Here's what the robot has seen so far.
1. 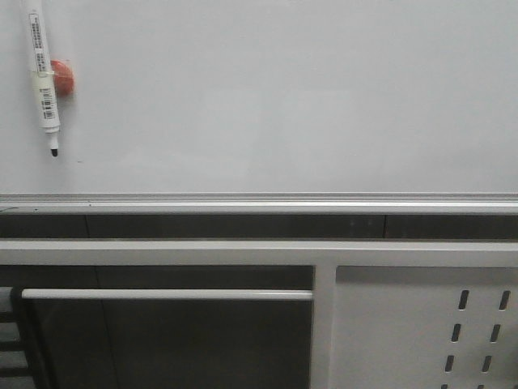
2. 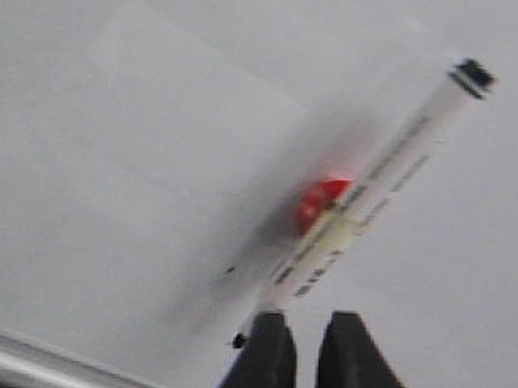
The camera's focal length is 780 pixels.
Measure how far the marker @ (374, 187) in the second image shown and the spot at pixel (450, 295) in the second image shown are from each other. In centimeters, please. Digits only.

6.9

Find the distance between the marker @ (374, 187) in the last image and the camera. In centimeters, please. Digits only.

25.9

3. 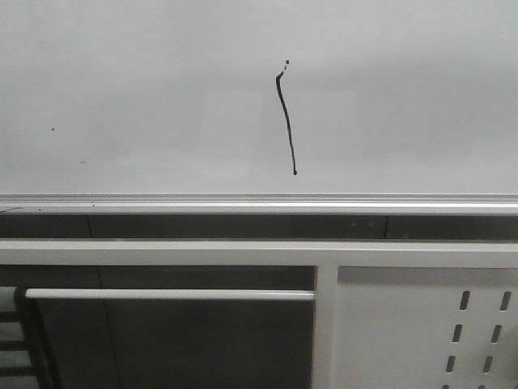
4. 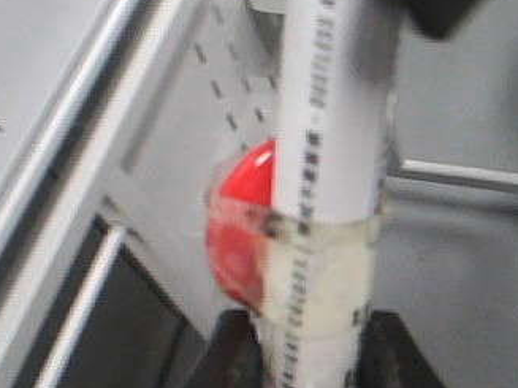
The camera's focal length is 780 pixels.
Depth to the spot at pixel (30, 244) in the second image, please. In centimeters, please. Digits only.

25.3

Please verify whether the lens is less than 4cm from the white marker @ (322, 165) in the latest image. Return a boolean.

false

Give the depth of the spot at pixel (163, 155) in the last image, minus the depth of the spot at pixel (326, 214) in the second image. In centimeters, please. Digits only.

27.2

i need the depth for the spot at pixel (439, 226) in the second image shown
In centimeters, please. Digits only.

28.1

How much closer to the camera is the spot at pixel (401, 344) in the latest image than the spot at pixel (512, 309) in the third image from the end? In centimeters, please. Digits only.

21.4

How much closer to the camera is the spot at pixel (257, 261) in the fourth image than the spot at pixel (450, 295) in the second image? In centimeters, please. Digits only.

20.7

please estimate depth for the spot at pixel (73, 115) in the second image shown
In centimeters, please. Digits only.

23.4

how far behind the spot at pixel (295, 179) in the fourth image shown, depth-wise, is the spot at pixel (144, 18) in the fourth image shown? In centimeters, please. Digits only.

41.1

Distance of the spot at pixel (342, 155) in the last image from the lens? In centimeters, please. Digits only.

8.2

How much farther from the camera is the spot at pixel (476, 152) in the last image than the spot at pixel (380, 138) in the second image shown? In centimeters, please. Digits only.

107.5

